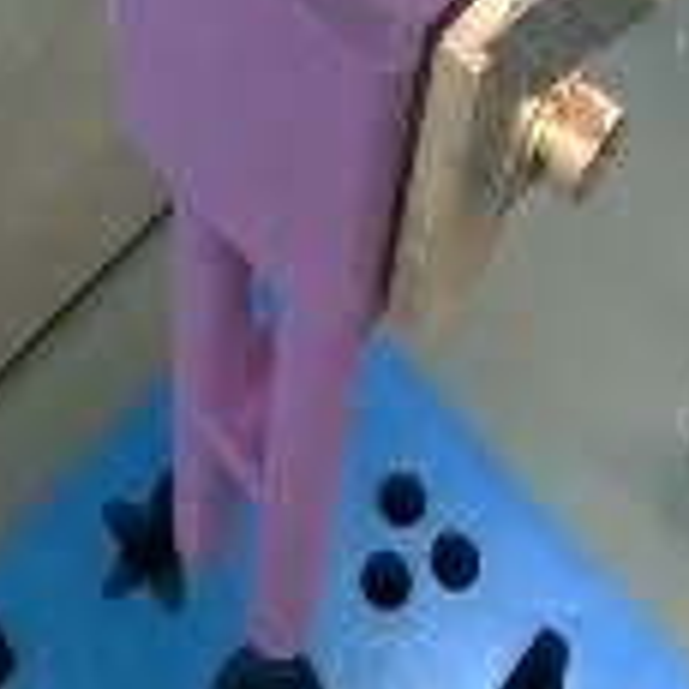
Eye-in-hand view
Quick one: the surface at [326, 578] nearer the lens than the surface at [146, 62]? Reply YES or NO.
Answer: NO
Estimate how far the surface at [110, 470] lies from the surface at [326, 578] in the physical scene. No need to be exact. Don't use digits.
Answer: Nine centimetres
does the surface at [164, 62] exceed 8.2 centimetres in distance from the camera
Reply YES or NO.
Answer: YES
How far apart are the surface at [44, 314] and the surface at [206, 656] in real space, point to point? No need to be exact. Don't use digits.
Answer: Seventeen centimetres
Depth check: which is nearer the camera, the surface at [44, 314] or the surface at [206, 656]?
Answer: The surface at [206, 656]
Which one is farther, camera-wise: the surface at [110, 470] or the surface at [218, 320]?
Answer: The surface at [110, 470]
Distance of the surface at [164, 62] relative to the surface at [218, 320]? No need to be exact. Don't use digits.
Answer: Five centimetres
